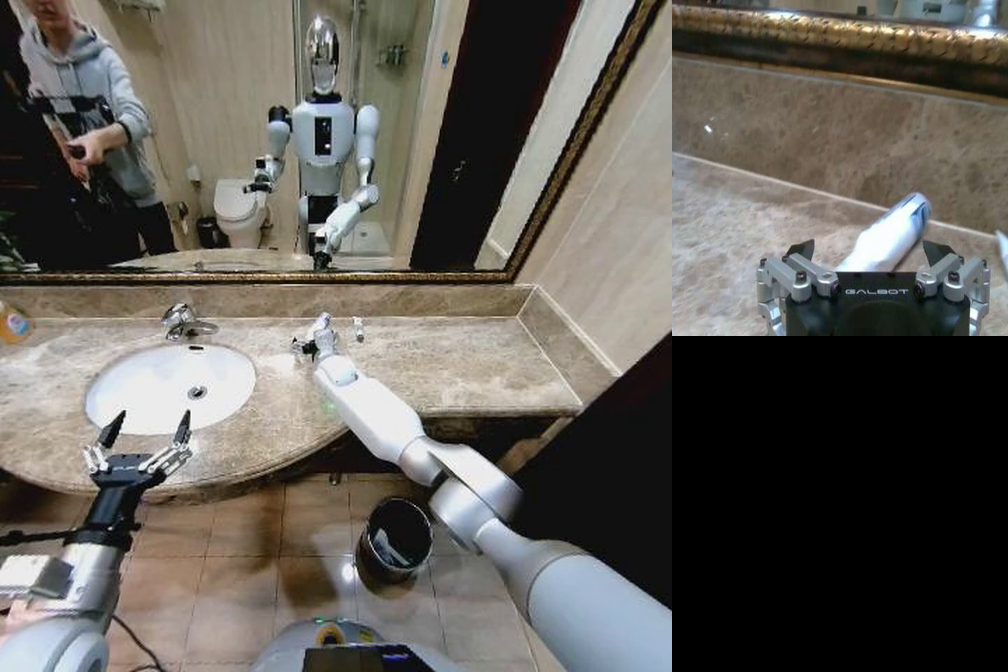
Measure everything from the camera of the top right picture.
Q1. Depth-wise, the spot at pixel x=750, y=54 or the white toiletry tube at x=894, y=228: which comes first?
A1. The white toiletry tube at x=894, y=228, by the look of it.

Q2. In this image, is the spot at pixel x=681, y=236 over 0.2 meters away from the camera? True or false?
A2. true

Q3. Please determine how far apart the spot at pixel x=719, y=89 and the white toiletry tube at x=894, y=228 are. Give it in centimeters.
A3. roughly 29.8 centimeters

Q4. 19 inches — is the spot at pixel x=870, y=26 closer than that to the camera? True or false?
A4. true

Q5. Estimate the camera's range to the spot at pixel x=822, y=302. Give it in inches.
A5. It's roughly 4.4 inches from the lens.

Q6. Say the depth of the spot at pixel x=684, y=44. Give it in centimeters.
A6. Somewhere near 35.1 centimeters.

